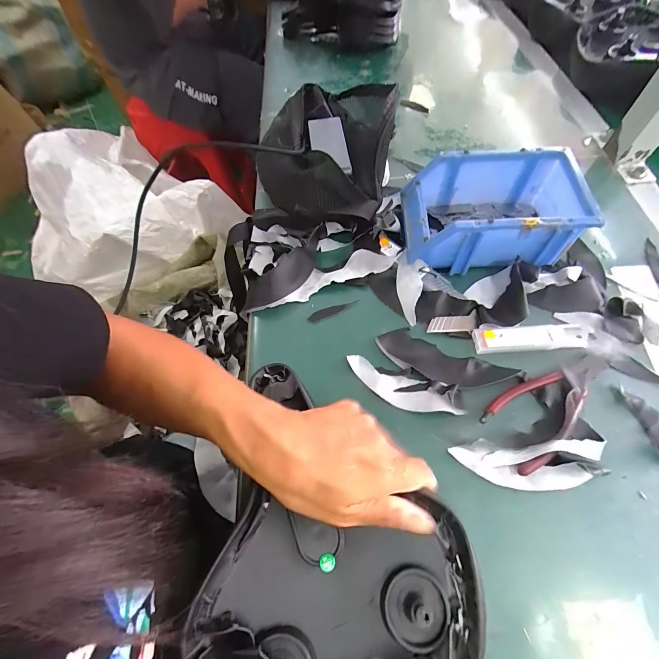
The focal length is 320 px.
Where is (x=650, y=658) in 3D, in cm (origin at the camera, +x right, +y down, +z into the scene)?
(22.2, 22.8, 22.4)

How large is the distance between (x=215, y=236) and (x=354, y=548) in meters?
0.754

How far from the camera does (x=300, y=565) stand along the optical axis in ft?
0.727

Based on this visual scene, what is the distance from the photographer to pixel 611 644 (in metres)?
0.229

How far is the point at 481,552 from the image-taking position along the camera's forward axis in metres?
0.261

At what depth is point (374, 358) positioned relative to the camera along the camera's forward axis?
13.38 inches

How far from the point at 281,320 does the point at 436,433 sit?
0.650ft

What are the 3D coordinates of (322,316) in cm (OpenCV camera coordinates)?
(-0.8, -1.5, 36.7)

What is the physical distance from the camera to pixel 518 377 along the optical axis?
1.021ft

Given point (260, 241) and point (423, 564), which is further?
point (260, 241)

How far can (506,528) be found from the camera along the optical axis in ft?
0.864

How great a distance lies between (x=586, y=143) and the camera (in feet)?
1.598

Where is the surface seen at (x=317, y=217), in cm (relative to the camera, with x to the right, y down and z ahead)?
(-1.4, -13.5, 39.0)

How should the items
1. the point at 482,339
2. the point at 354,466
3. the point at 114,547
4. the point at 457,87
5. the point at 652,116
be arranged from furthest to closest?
1. the point at 457,87
2. the point at 652,116
3. the point at 482,339
4. the point at 354,466
5. the point at 114,547

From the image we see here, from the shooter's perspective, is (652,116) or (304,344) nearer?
(304,344)

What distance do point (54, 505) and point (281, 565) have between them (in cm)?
14.7

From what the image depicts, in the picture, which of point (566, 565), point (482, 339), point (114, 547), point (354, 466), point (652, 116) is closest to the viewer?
point (114, 547)

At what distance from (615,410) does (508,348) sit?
0.343 feet

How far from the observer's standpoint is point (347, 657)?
20.4 centimetres

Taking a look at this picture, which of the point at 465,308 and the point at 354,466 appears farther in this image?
the point at 465,308

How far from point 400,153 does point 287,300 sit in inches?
13.20

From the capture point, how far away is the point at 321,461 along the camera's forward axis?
0.197 metres

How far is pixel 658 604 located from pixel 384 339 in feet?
0.939
